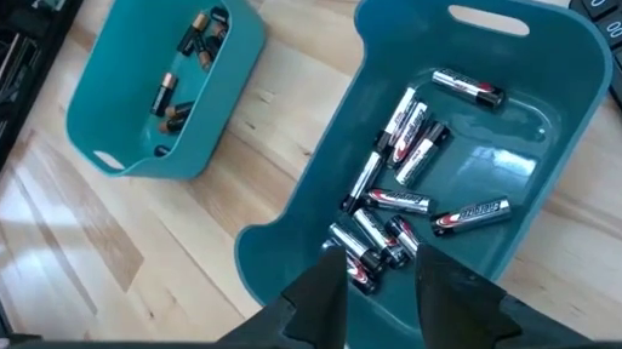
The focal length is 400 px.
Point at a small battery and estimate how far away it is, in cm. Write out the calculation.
Position in the image: (488, 212)
Edge pixels: (432, 226), (510, 207)
Size in the image = √((510 - 432)² + (226 - 207)²) = 80 px
True size ≈ 4.7 cm
Distance from the camera = focal length × true size / size in the image = 400 × 4.7 / 80 = 23.5 cm
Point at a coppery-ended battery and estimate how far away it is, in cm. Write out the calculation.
Position in the image: (161, 101)
Edge pixels: (156, 114), (172, 74)
Size in the image = √((172 - 156)² + (114 - 74)²) = 43 px
True size ≈ 4.6 cm
Distance from the camera = focal length × true size / size in the image = 400 × 4.6 / 43 = 42.8 cm
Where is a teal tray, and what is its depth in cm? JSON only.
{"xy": [115, 137], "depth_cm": 41.3}
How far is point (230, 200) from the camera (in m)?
0.365
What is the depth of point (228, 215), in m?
0.363
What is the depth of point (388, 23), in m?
0.243
